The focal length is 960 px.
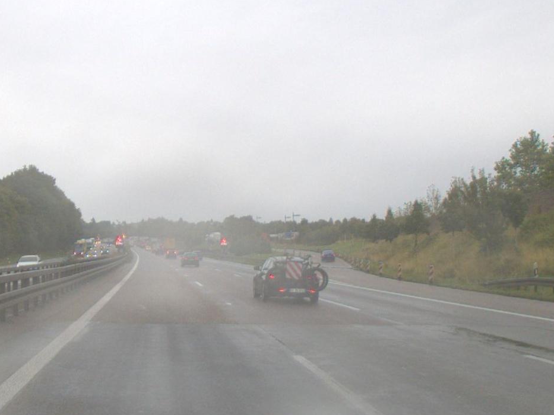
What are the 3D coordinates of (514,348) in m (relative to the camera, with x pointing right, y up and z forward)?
(3.65, -2.09, 15.16)

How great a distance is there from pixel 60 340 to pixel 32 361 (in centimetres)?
291

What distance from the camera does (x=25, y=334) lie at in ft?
54.6

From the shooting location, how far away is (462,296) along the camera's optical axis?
1265 inches

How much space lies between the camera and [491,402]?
960 centimetres

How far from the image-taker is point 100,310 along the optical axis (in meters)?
22.7

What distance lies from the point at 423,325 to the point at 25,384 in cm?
1000

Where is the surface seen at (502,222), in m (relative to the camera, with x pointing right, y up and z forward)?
(13.67, -0.92, 60.37)

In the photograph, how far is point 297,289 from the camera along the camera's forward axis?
30869 millimetres

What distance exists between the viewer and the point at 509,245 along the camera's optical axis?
194 ft

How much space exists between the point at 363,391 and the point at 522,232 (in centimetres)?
5145

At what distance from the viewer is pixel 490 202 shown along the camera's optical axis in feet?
195

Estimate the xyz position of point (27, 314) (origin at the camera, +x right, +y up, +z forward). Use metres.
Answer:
(-5.70, -2.32, 21.47)

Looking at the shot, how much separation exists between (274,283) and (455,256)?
132 feet

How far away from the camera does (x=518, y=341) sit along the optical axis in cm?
1582

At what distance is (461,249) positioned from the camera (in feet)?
236
